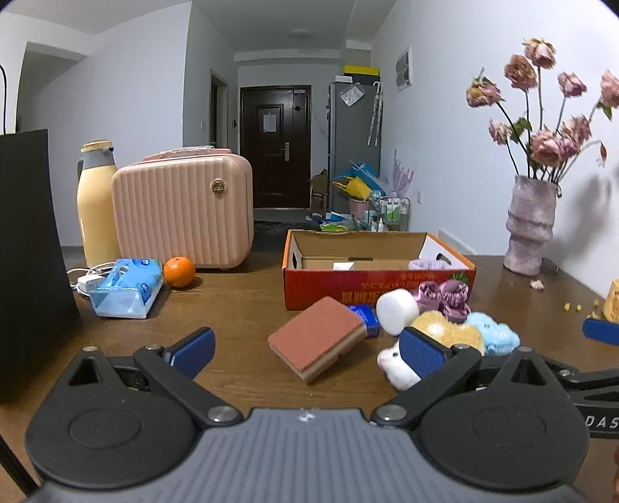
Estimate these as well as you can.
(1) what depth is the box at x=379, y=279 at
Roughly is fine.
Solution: 44 cm.
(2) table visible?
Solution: Yes.
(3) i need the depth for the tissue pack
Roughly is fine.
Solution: 39 cm.
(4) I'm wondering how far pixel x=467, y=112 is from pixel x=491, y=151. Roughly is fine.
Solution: 30 cm.
